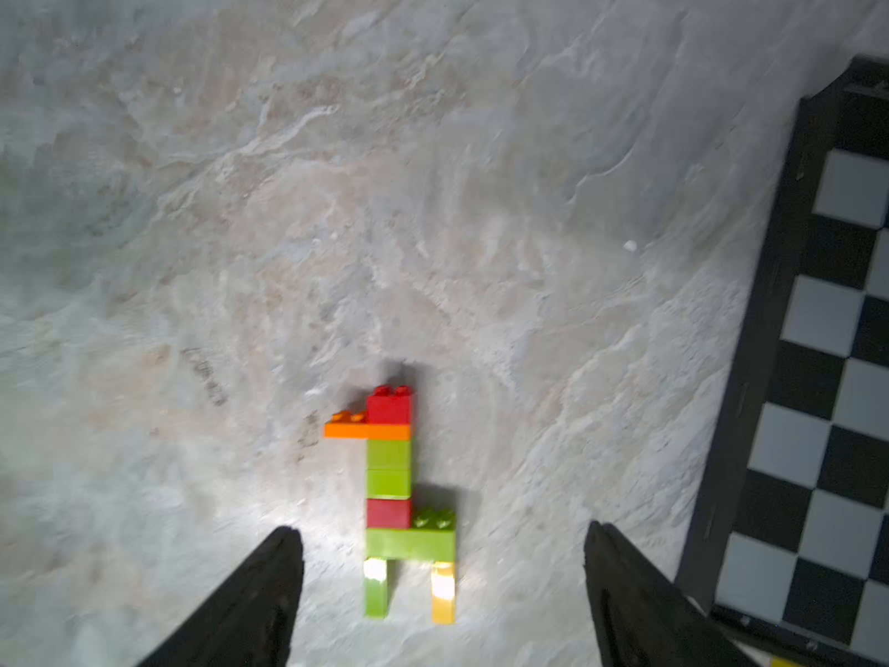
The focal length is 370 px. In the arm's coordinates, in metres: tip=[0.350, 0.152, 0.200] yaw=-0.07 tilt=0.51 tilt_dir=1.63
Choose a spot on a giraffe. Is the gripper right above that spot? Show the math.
Giraffe: at (390, 479)
Where the gripper would land: (455, 411)
Error right in the picture ≈ -0.046 m
Error up in the picture ≈ -0.040 m
Picture right, in the arm's axes = (cos(yaw), sin(yaw)) = (cos(-0.07), sin(-0.07)) = (0.998, -0.070)
Picture up, in the arm's axes = (-sin(yaw), cos(yaw)) = (0.070, 0.998)
Move = error right · picture right + error up · picture up = -0.046 · (0.998, -0.070) + (-0.040) · (0.070, 0.998) = (-0.049, -0.037) m
Goal = tip + move = (0.350, 0.152) + (-0.049, -0.037) = (0.301, 0.115) m
Length of the move = √((-0.049)² + (-0.037)²) = 0.061 m
Lined up (within 0.02 m)? 0.061 ≥ 0.02, so no
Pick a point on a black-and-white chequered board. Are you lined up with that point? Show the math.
Black-and-white chequered board: at (873, 324)
Where the gripper would land: (455, 411)
Error right in the picture ≈ 0.267 m
Error up in the picture ≈ 0.063 m
Picture right, in the arm's axes = (cos(yaw), sin(yaw)) = (cos(-0.07), sin(-0.07)) = (0.998, -0.070)
Picture up, in the arm's axes = (-sin(yaw), cos(yaw)) = (0.070, 0.998)
Move = error right · picture right + error up · picture up = 0.267 · (0.998, -0.070) + 0.063 · (0.070, 0.998) = (0.271, 0.044) m
Goal = tip + move = (0.350, 0.152) + (0.271, 0.044) = (0.621, 0.196) m
Length of the move = √(0.271² + 0.044²) = 0.275 m
Lined up (within 0.02 m)? 0.275 ≥ 0.02, so no
